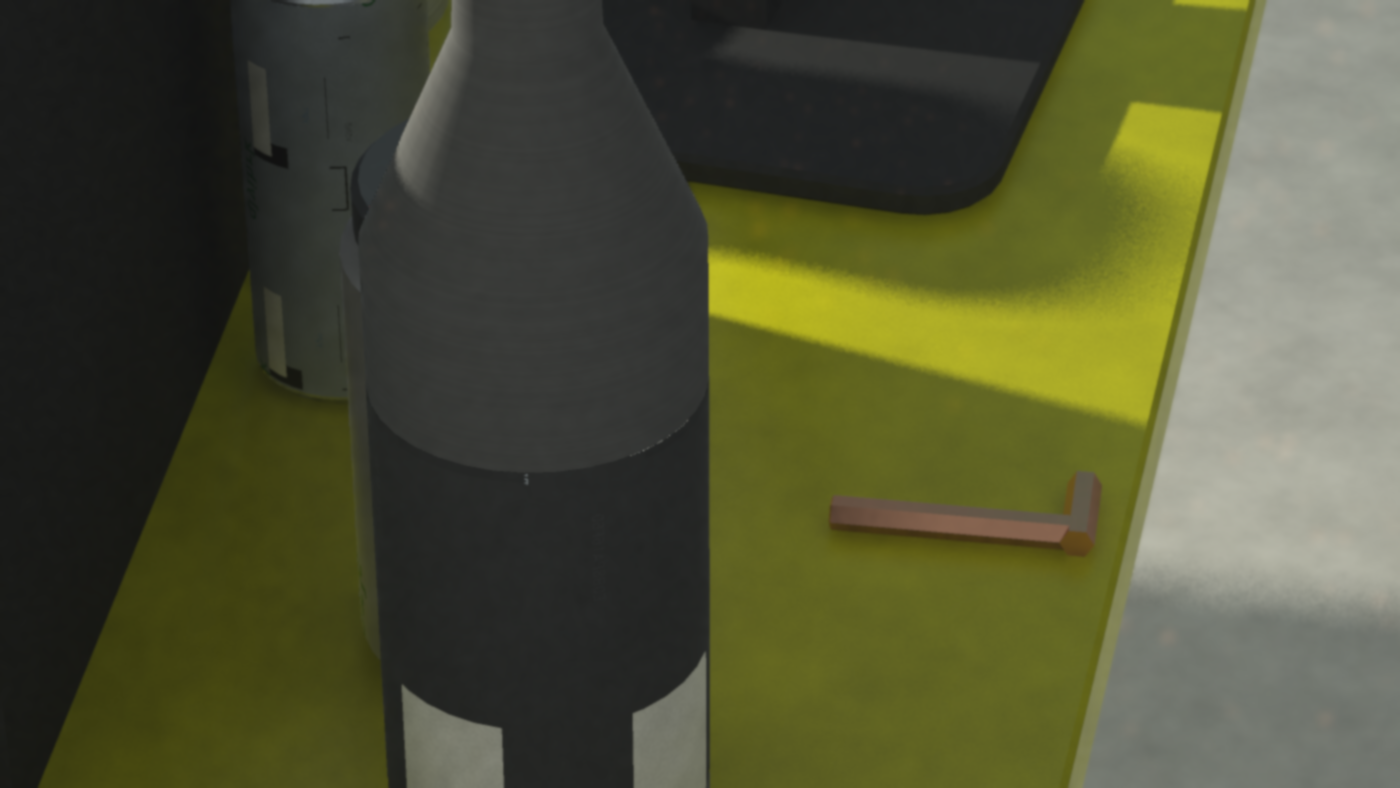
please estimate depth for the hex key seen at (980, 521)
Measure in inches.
about 45.1 in
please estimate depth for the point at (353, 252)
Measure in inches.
about 41.1 in
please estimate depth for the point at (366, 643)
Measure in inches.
about 43.9 in
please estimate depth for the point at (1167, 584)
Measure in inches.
about 98.2 in
